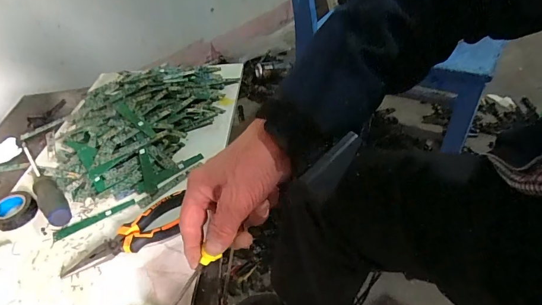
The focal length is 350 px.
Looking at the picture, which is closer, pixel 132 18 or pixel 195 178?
pixel 195 178

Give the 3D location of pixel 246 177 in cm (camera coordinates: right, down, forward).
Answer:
(-2.0, 2.0, 28.1)

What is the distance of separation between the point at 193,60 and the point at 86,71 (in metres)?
0.358

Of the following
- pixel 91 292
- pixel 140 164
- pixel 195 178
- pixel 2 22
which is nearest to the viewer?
pixel 195 178

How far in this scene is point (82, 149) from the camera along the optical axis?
51.0cm

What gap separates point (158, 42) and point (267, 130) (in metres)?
1.125

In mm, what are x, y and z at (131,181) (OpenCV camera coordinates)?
(-185, 39, 468)

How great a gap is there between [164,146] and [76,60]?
856 millimetres

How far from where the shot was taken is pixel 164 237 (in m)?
0.399

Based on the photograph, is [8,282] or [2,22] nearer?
[8,282]

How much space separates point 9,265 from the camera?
1.300 feet

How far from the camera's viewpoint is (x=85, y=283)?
14.64 inches

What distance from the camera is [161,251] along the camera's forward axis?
0.392m

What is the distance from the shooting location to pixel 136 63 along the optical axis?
4.245 feet

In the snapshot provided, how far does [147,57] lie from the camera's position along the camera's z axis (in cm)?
129.8

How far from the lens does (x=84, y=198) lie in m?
0.459

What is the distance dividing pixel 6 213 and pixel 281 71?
94.6cm

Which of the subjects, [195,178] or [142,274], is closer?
[195,178]

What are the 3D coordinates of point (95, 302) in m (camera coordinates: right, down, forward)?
(-0.179, 0.154, 0.357)

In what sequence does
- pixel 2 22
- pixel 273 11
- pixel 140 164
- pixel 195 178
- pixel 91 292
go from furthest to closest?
pixel 273 11, pixel 2 22, pixel 140 164, pixel 91 292, pixel 195 178

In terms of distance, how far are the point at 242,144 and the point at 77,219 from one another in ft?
0.908

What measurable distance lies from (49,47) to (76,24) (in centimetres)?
11.2

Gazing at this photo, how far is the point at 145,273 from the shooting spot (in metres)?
0.373
